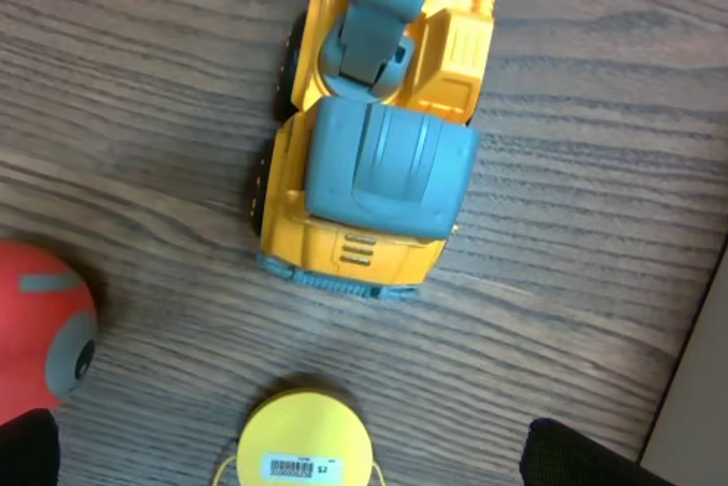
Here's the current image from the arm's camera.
* **jaw alignment to the yellow toy truck:** Right by 1.9 cm, up by 4.8 cm.
* **the yellow toy truck depth along approach from fingertips:** 4.1 cm.
